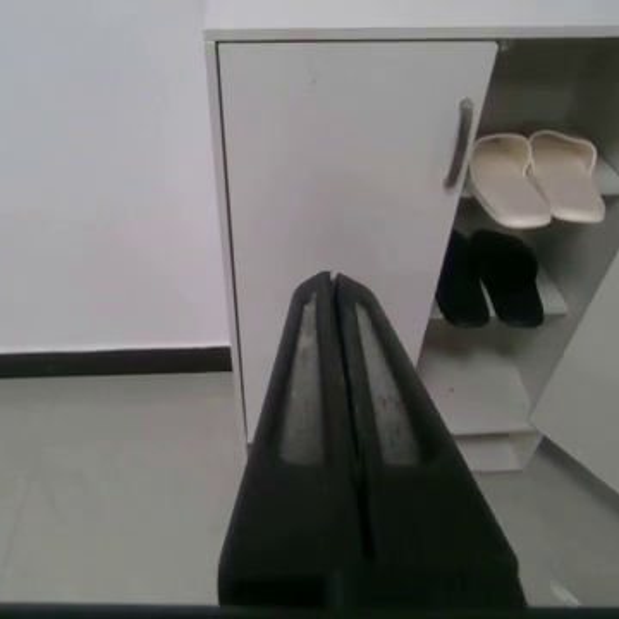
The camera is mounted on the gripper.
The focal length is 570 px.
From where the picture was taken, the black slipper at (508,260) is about 92.4cm away.
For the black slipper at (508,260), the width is 9.1cm.
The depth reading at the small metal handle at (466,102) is 54.1cm.
